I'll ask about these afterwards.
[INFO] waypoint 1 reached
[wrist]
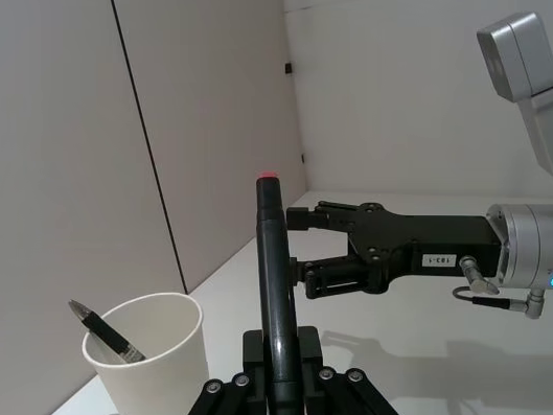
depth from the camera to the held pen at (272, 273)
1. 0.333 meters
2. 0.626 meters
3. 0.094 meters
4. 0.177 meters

4

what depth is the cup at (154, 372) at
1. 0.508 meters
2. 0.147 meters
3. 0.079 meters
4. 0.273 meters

4

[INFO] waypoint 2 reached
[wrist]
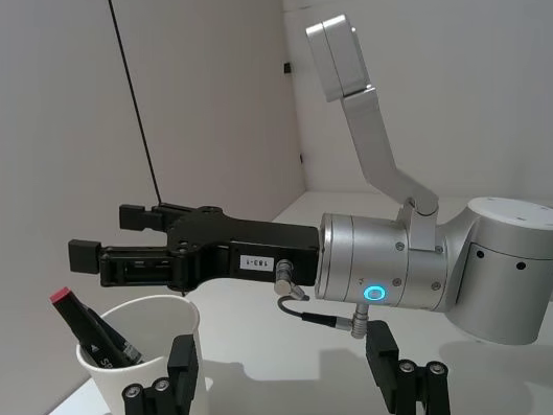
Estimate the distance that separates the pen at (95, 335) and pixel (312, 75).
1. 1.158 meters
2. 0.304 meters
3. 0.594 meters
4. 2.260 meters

3

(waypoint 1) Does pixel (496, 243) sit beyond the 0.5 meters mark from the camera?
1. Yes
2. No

2

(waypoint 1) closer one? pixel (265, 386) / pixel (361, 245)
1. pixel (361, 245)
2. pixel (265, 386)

2

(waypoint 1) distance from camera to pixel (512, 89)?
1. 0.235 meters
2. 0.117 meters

1

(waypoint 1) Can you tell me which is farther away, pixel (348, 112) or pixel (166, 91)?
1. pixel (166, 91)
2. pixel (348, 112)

2

